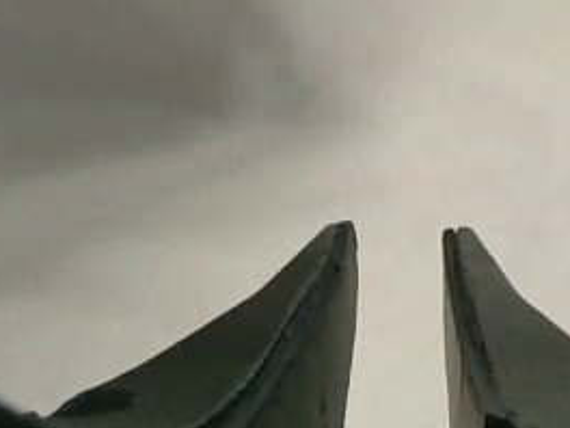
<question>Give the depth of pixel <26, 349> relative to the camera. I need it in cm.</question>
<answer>Roughly 18.4 centimeters.</answer>
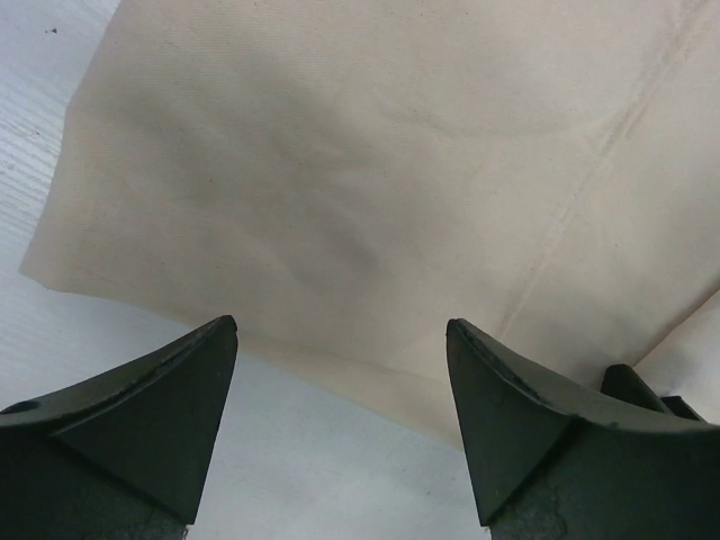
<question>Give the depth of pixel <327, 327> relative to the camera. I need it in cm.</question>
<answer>Roughly 21.4 centimeters.</answer>
